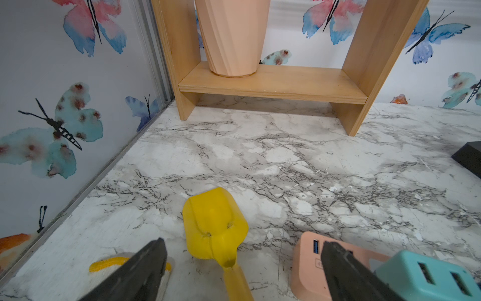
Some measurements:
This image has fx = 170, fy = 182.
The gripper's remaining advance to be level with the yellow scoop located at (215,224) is 6.5 cm.
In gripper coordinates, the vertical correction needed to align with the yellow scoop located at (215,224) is 5.5 cm down.
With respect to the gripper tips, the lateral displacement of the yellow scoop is 2.9 cm left.
